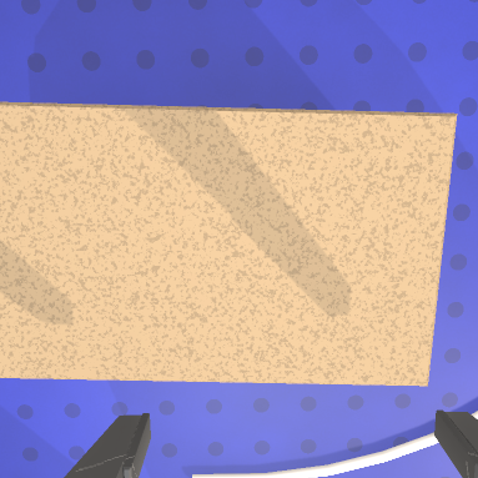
### How much further along its pointing direction must the tool tip go to reach the level of the box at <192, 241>? Measure in inches.
0.6

### How much further along its pointing direction must the tool tip go to reach the level of the surface at <438, 51>? Measure in inches.
4.5

### Before approaching the box, how far must I move horizontally and vertically to be lined up? Measure in inches. Positive means left and up.
+0.9, +1.4

### What left-right and up-down translation of the end effector aligns it with the surface at <438, 51>, leaving depth alone? Measure in inches. Use signs: + is left and up.
-2.7, +3.8

